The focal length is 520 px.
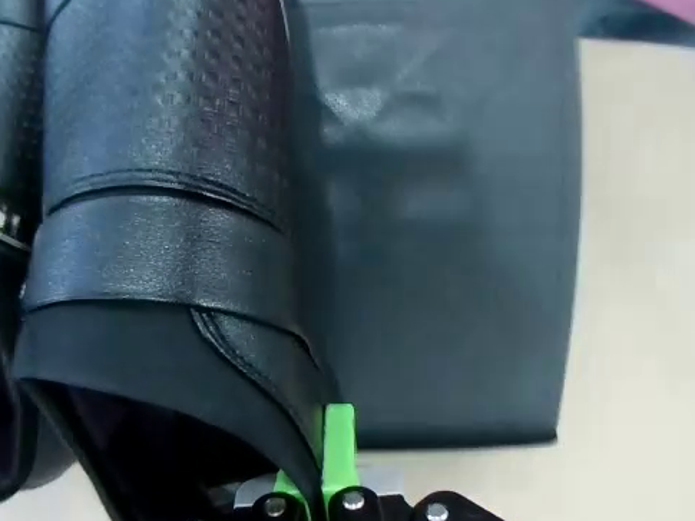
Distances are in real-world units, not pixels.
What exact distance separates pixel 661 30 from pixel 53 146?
0.44 meters

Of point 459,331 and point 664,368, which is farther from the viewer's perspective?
point 664,368

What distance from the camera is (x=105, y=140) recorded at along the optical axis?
0.10 metres

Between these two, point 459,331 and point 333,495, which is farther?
point 459,331

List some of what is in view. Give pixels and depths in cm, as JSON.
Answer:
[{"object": "shoe", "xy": [162, 202], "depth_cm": 9.9}]

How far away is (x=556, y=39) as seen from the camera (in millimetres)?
210

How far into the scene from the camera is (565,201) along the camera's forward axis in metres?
0.23

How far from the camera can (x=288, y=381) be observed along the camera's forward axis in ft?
0.35

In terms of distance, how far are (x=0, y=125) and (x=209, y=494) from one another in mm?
160

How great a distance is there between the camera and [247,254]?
4.16 inches

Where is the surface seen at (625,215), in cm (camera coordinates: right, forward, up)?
(18.8, 31.7, 3.3)

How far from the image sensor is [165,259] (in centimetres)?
9.5

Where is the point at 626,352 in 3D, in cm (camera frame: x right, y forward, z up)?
(19.2, 31.7, -6.0)

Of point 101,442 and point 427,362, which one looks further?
point 427,362

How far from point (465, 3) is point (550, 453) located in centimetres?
27.9

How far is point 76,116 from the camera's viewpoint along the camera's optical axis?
0.11m

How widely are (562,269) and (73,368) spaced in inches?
8.52

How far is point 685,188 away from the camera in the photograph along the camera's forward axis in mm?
316
